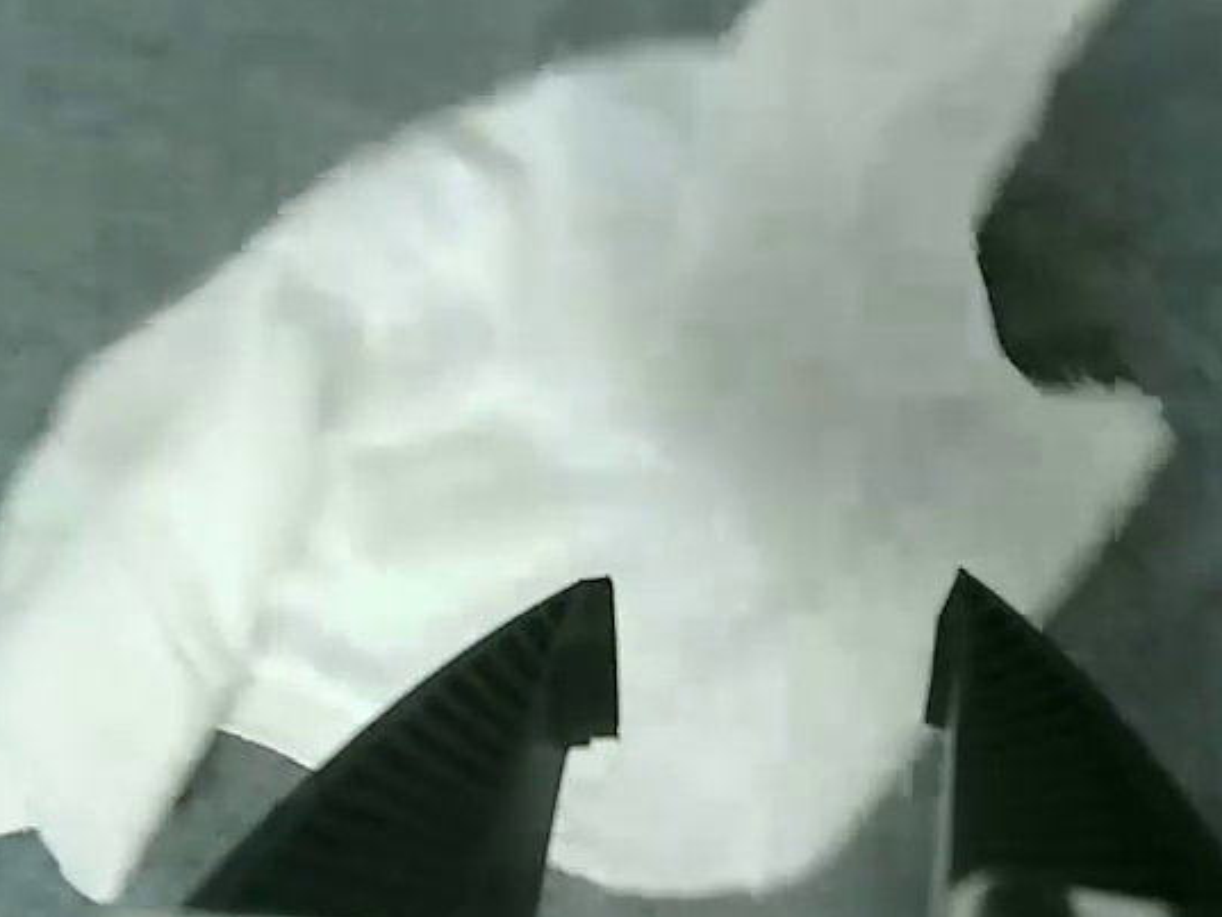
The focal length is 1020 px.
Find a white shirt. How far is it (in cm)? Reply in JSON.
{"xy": [633, 410], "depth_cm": 25.3}
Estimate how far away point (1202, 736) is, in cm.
22.8
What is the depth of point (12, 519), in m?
0.291
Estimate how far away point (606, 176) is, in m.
0.262
